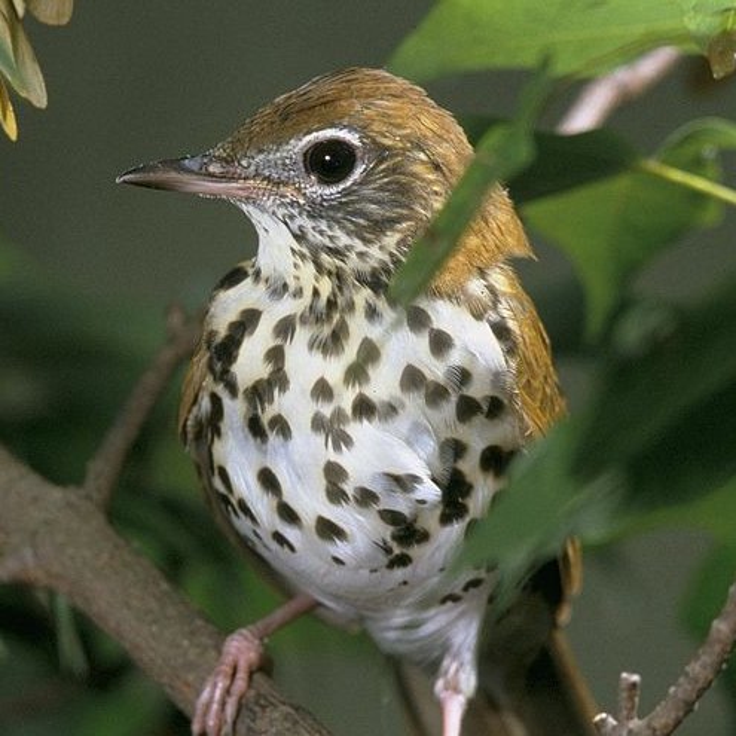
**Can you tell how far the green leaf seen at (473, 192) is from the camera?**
about 32.2 cm

